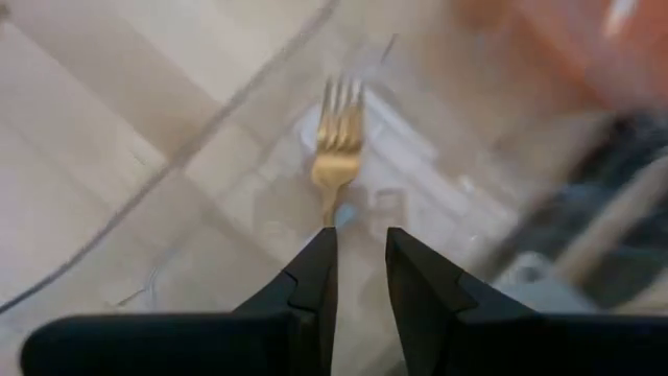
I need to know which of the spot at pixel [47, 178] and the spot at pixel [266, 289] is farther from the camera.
The spot at pixel [47, 178].
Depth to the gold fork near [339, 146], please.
198 mm.
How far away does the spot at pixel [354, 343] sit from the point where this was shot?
218 mm.
